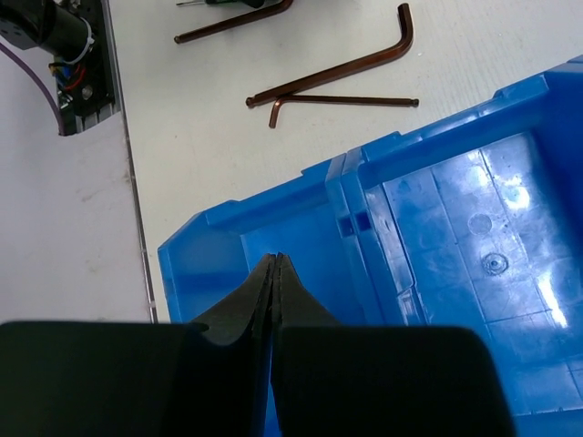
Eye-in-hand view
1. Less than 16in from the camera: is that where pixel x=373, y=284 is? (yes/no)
Yes.
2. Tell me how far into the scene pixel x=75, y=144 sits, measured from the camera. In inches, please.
Around 20in.
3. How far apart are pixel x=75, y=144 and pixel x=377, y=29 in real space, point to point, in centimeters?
Straight line: 42cm.
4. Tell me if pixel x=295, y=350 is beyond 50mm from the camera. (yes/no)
No.
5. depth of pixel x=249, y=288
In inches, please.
I'd say 4in.
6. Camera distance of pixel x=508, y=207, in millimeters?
Depth: 278mm.
